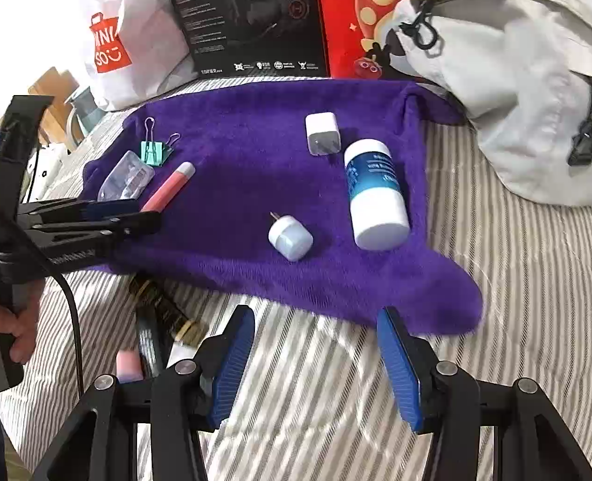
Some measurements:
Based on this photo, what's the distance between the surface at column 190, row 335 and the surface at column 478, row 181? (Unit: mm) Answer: 258 millimetres
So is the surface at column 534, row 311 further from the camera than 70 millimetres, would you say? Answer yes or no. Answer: yes
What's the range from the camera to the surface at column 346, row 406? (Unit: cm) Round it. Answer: 15 centimetres
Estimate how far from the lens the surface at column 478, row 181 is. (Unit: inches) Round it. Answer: 8 inches
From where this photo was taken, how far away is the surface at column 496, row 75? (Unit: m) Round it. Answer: 0.14 metres
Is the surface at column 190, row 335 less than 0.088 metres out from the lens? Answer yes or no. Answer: no
